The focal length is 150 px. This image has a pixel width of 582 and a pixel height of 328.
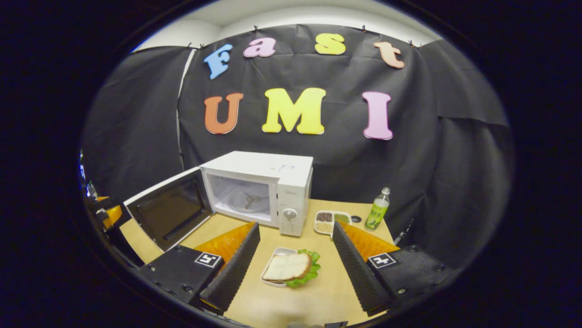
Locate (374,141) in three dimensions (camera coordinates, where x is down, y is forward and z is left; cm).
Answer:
(-16.1, 69.2, -43.8)

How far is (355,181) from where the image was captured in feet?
2.563

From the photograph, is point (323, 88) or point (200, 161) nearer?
point (323, 88)

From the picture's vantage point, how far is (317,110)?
0.737 meters

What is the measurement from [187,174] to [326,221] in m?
0.581

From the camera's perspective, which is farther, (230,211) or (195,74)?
(195,74)

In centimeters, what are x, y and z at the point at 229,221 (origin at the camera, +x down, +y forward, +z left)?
(25.1, 51.9, 26.4)

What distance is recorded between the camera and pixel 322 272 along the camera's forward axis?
316mm

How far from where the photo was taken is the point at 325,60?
2.033 feet

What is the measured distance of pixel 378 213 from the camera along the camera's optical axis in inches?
17.10

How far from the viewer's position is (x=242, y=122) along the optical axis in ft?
2.706

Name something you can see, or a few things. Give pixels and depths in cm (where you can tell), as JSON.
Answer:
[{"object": "white tray", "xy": [278, 284]}, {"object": "green bottle", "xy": [378, 214], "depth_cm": 43.6}, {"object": "divided dish", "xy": [331, 221]}]

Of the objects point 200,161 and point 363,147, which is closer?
point 363,147

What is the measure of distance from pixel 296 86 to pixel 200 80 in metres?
0.810

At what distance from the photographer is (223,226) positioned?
487 mm

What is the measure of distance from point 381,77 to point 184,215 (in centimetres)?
122.0

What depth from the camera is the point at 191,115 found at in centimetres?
88.0

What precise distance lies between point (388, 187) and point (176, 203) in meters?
1.030
